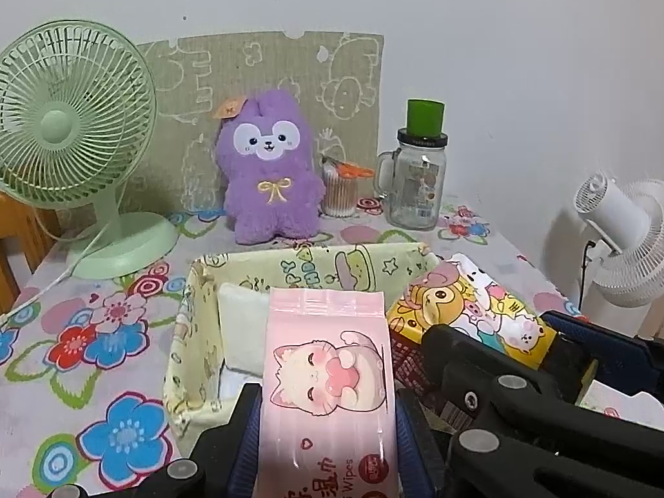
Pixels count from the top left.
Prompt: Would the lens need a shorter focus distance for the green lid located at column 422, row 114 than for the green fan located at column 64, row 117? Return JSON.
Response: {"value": "no"}

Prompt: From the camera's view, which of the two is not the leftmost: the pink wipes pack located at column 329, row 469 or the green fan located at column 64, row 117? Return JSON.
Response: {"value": "the pink wipes pack"}

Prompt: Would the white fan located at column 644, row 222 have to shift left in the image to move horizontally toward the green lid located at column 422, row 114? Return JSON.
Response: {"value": "yes"}

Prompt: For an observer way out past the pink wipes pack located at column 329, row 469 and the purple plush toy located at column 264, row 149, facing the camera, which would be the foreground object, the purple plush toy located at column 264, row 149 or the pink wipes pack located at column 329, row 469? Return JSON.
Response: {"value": "the purple plush toy"}

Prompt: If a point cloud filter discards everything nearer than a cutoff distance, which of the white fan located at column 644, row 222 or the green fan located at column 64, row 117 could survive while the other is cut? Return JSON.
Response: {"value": "the white fan"}

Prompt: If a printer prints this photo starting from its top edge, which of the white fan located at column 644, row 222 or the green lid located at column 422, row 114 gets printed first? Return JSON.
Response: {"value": "the green lid"}

